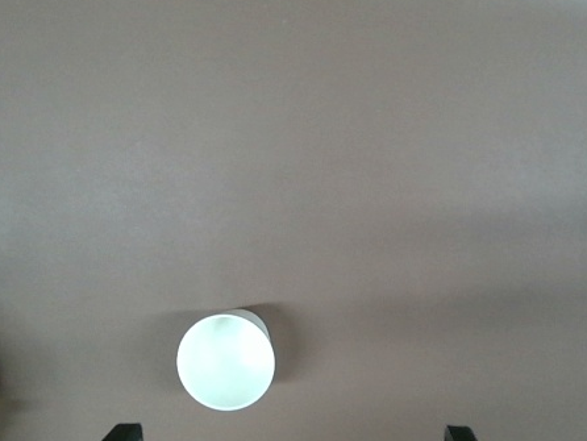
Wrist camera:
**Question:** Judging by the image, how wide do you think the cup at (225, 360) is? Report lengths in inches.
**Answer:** 3.0

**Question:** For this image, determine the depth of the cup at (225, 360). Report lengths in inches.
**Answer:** 16.0

